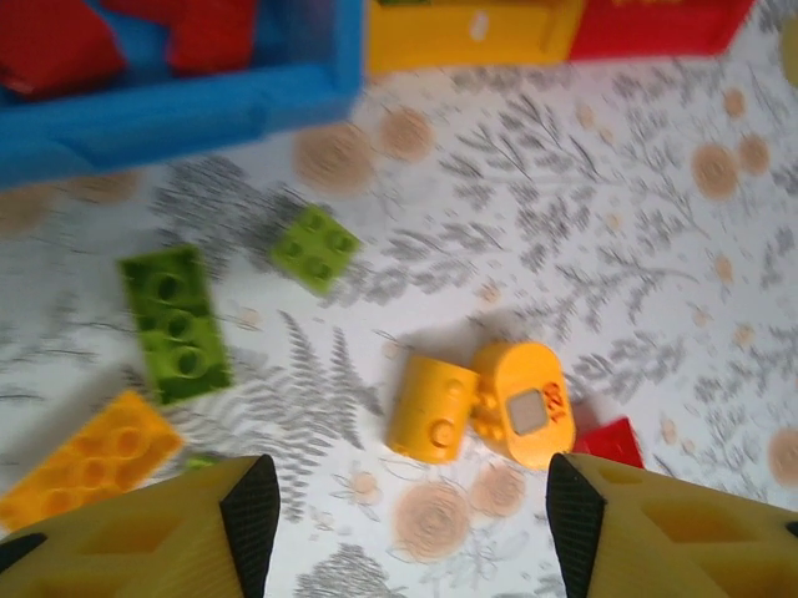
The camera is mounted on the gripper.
In standard pixel coordinates, does the small green brick seen at (314, 247) have a larger x-coordinate than the long green brick seen at (176, 322)?
a. yes
b. no
=> a
Turning the image 90 degrees counterclockwise, in which half would the flat orange brick seen at (87, 455) land, top or bottom?
a. top
b. bottom
=> b
Is a leftward move in the image the correct choice for getting from the flat orange brick seen at (87, 455) to the small green brick seen at (314, 247)?
a. yes
b. no
=> b
Is it wrong to say that the red brick seen at (611, 441) sits right of the long green brick seen at (176, 322) from the camera's point of view?
a. no
b. yes
=> a
